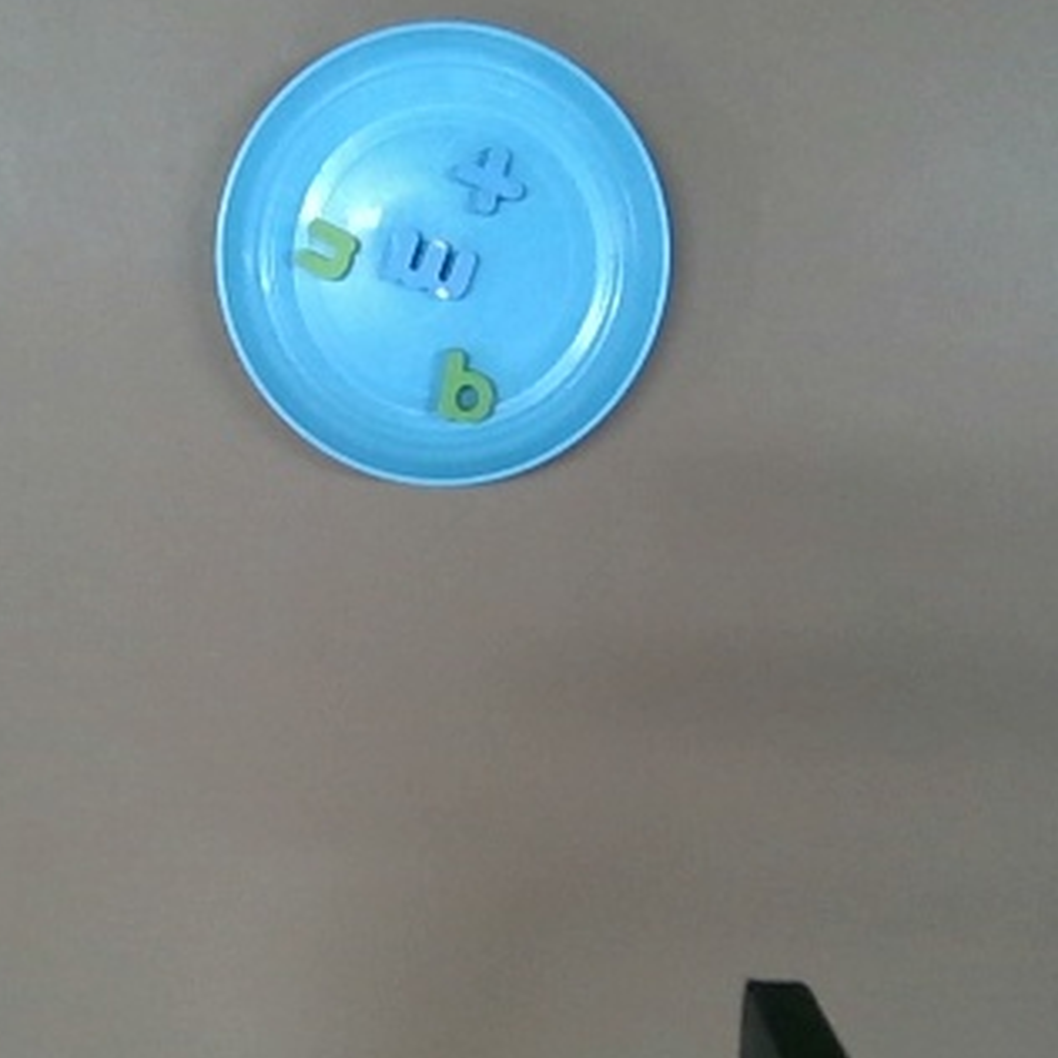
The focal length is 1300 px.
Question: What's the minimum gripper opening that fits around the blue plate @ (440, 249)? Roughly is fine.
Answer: about 20 cm

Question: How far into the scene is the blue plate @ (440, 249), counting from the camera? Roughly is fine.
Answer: about 59 cm

